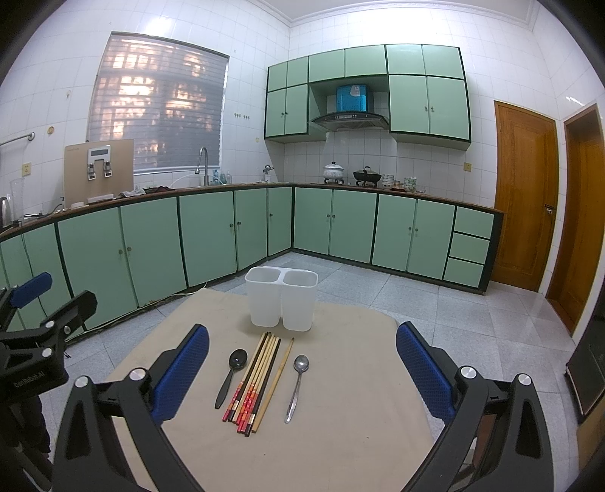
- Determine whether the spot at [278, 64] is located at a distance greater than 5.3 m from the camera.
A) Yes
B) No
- B)
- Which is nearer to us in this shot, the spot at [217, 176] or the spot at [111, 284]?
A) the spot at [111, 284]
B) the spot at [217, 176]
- A)
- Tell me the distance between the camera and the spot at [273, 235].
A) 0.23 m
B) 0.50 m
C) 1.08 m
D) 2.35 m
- D)
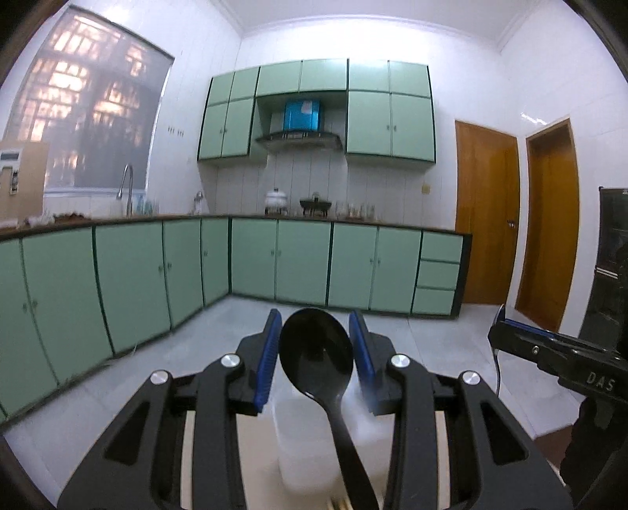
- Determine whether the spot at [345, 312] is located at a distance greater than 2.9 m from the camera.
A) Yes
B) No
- B)
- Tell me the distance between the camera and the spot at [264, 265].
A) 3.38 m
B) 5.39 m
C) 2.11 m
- C)
